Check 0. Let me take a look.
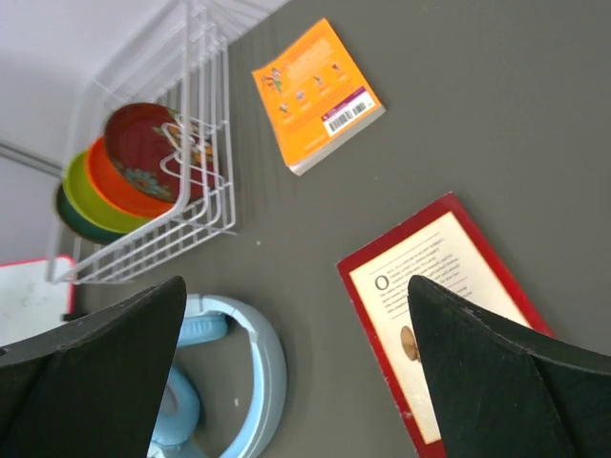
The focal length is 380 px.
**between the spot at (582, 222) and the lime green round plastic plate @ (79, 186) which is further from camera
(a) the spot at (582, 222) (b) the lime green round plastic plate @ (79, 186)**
b

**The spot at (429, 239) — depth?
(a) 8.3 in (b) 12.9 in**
b

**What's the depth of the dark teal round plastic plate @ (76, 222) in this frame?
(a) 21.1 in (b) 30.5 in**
a

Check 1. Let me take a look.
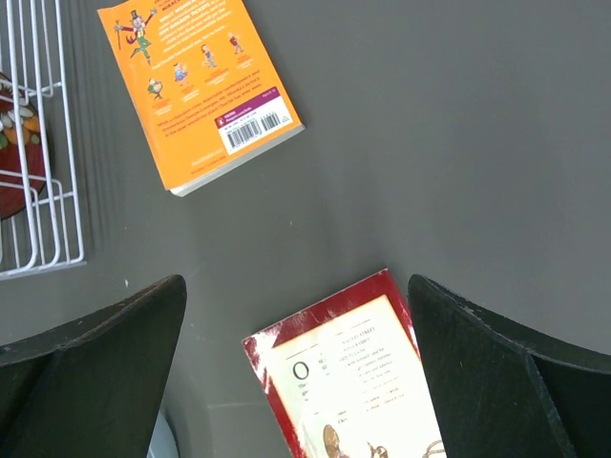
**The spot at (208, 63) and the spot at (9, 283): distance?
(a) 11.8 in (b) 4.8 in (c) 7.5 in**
a

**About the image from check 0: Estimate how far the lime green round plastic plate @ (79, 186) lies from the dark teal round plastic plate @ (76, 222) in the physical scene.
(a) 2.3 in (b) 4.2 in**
a

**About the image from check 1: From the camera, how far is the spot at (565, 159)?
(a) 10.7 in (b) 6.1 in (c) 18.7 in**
a

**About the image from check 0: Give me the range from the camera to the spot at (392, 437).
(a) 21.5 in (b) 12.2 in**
b

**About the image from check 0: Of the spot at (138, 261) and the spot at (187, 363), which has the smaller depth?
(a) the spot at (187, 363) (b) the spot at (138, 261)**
a

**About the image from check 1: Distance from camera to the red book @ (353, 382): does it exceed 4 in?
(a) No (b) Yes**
b

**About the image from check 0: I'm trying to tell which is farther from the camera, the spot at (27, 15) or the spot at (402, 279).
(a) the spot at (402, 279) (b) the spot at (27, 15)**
b

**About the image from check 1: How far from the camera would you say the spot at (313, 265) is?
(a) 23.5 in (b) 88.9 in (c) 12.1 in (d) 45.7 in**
c

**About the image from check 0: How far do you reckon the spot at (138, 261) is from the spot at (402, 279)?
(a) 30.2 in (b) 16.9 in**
b

